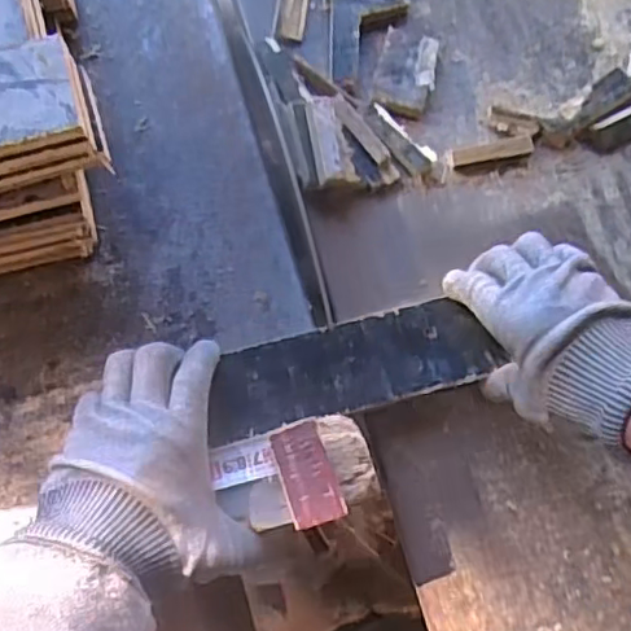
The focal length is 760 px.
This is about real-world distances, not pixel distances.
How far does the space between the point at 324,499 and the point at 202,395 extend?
0.097 metres

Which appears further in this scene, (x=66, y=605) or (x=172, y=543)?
(x=172, y=543)

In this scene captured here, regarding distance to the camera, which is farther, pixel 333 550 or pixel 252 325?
pixel 333 550

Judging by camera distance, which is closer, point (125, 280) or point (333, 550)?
point (125, 280)

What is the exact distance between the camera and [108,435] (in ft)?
1.445

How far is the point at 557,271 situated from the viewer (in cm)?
45.5

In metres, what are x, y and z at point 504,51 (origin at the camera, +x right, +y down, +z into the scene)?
(0.148, -0.207, 0.603)

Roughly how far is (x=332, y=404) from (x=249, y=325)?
8.6cm

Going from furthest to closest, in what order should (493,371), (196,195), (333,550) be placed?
1. (333,550)
2. (196,195)
3. (493,371)

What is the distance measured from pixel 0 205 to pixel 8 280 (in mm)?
95

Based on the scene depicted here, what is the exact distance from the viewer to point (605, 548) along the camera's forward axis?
51.9 centimetres

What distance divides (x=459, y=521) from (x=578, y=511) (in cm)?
8.3

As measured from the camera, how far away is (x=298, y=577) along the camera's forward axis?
3.002 feet

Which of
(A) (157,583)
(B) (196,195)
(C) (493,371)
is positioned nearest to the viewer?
(A) (157,583)

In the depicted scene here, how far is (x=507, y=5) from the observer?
61.3 centimetres

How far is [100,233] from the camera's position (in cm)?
55.6

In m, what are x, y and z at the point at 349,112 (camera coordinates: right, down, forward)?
(0.025, -0.150, 0.568)

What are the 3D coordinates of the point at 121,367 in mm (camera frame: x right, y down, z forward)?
(-120, 32, 469)

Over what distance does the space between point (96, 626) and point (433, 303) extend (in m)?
0.295

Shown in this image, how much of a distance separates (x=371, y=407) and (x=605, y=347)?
15.7cm

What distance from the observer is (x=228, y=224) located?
1.839 feet

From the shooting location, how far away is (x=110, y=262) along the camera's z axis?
0.551 m

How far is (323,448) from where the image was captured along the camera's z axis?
460mm
